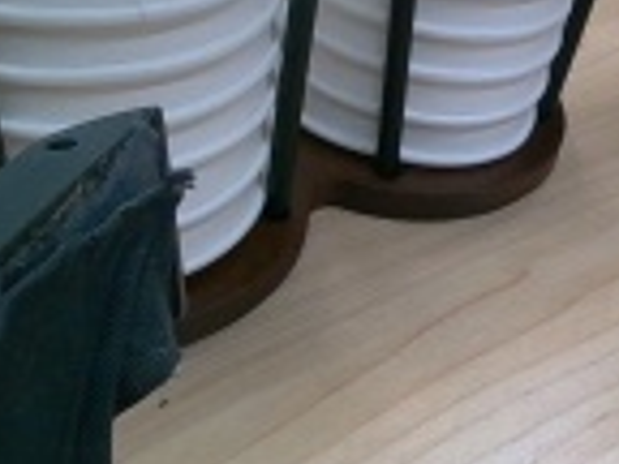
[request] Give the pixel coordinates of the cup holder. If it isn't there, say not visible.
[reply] <320, 186>
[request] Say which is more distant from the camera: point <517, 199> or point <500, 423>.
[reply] point <517, 199>
